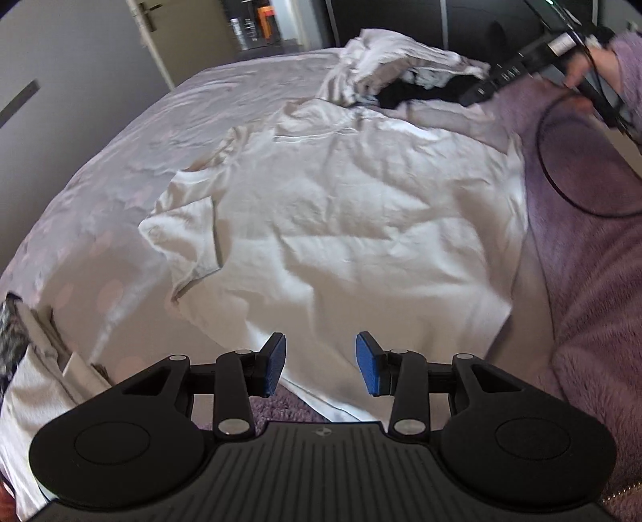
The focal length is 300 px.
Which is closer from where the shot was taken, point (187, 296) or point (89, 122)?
point (187, 296)

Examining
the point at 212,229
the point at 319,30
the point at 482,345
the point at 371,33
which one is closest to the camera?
the point at 482,345

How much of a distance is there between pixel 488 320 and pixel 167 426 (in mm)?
322

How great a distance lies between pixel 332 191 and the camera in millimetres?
453

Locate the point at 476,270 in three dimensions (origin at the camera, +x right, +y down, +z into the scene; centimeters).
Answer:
(17.8, 0.2, 31.7)

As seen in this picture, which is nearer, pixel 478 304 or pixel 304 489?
pixel 304 489

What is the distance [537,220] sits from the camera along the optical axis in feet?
1.102

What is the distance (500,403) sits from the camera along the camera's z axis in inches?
2.44

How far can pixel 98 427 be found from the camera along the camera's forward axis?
0.158ft

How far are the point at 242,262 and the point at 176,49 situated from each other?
2098 millimetres

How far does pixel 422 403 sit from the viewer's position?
0.070 metres

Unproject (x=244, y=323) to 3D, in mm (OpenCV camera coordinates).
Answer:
(-98, 69, 363)

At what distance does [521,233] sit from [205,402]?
464mm

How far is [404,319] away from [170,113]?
1068 mm

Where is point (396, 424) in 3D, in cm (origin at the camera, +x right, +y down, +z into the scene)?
(1.7, 3.7, 6.2)

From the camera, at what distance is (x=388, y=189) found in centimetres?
43.0

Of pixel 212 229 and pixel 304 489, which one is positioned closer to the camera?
pixel 304 489

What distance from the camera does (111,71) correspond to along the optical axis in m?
1.263

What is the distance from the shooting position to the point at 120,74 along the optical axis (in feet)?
4.343

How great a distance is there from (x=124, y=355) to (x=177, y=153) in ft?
1.720

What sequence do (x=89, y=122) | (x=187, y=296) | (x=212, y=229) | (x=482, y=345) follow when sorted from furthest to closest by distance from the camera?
(x=89, y=122)
(x=212, y=229)
(x=187, y=296)
(x=482, y=345)

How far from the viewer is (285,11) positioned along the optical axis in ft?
7.831

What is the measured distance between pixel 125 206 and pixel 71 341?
1.133 ft
